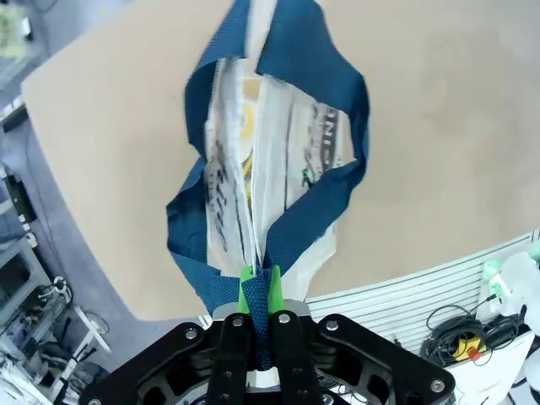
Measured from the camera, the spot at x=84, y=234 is 22 in away.
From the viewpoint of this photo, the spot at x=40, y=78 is 17 in away.
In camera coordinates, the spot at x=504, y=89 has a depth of 15 in.
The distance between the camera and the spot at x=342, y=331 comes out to 4 in.
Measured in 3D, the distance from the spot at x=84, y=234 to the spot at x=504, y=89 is 33 in.
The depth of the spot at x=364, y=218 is 20 in.
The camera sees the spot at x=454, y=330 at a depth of 31 in.
